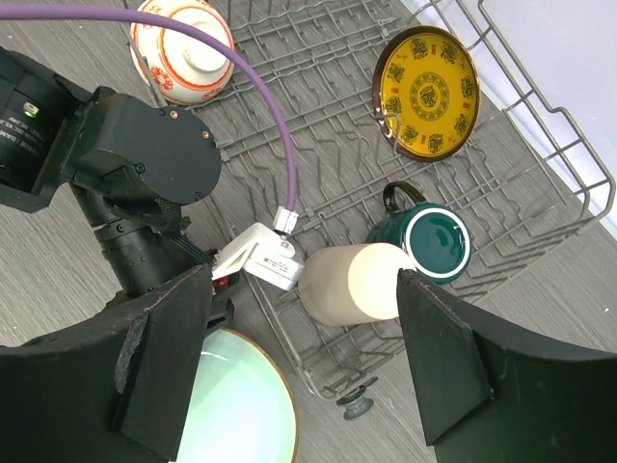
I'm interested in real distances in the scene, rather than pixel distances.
Prompt: Point x=455, y=188 and point x=118, y=418: distance? Reply in plain English.
Response: I get 48.9 cm.

Prompt: In this picture, how far from the camera is point x=545, y=302? Reply in plain English.
Response: I'd estimate 48.5 cm.

Prompt: Is point x=236, y=221 at a shallower depth than point x=471, y=180? Yes or no?
Response: yes

Prompt: Report the depth value at point x=428, y=76. Reply in plain English.
Response: I'd say 42.8 cm.

Prompt: Can you tell how far point x=455, y=188 is from the camera? Reply in plain English.
Response: The camera is 49.8 cm from point x=455, y=188.

Prompt: Say the depth of point x=502, y=422. Reply in plain English.
Response: Roughly 6.8 cm from the viewpoint.

